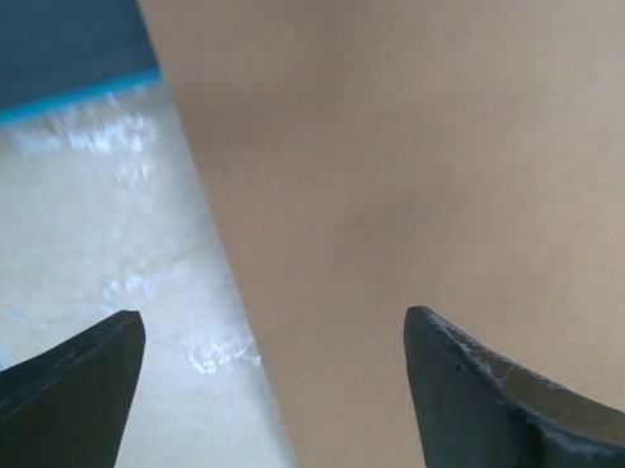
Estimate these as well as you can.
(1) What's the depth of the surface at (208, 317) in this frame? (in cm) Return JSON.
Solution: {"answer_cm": 32.3}
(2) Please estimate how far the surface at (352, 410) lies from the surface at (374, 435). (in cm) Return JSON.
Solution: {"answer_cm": 2.6}
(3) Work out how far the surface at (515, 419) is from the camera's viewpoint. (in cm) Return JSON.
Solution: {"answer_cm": 7.7}
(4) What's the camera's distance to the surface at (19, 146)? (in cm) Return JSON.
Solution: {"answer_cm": 28.4}
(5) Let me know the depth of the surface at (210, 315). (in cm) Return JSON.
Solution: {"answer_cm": 32.3}
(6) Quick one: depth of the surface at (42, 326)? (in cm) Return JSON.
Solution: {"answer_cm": 30.8}
